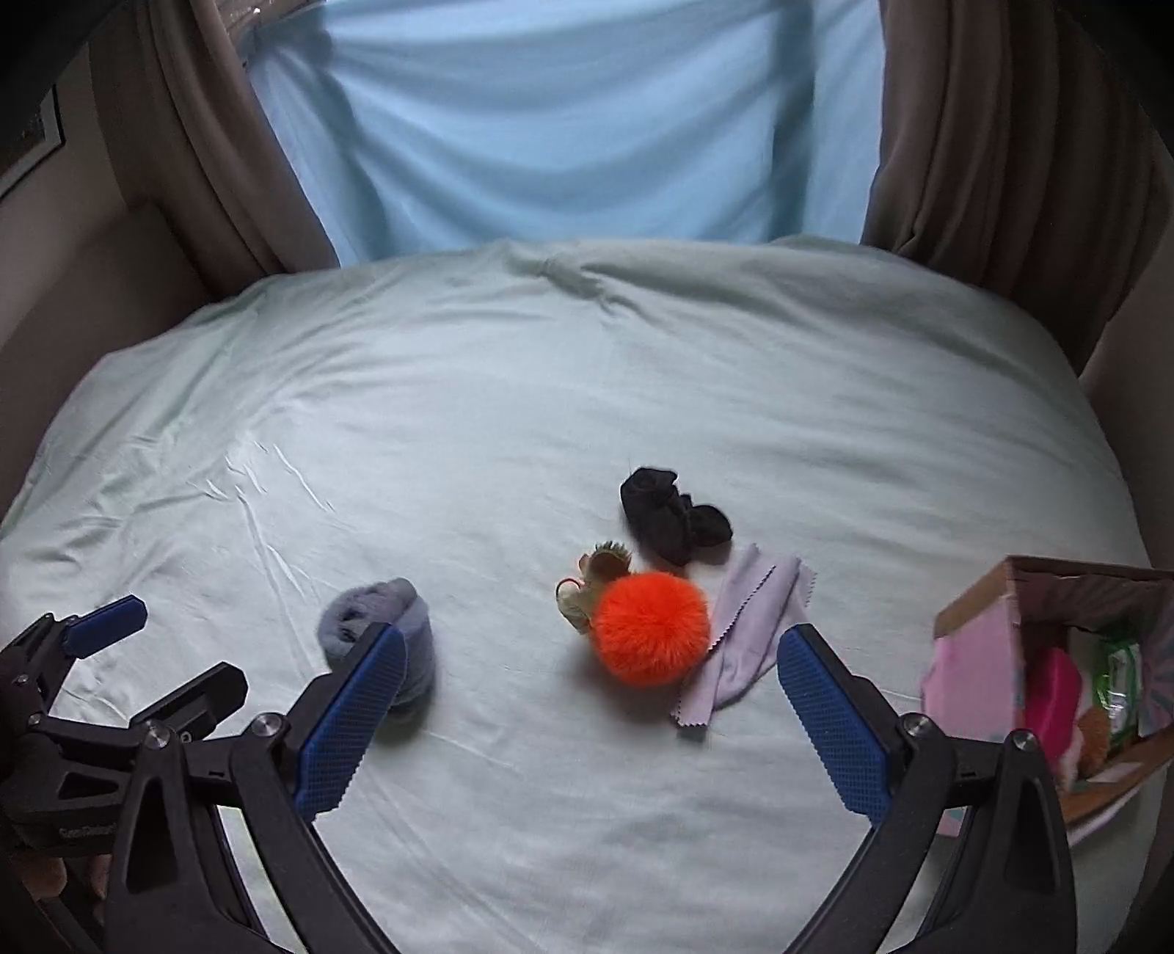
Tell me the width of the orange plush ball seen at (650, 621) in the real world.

approx. 71mm

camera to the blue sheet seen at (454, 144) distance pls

approx. 662mm

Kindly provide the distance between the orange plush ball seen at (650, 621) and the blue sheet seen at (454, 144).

approx. 942mm

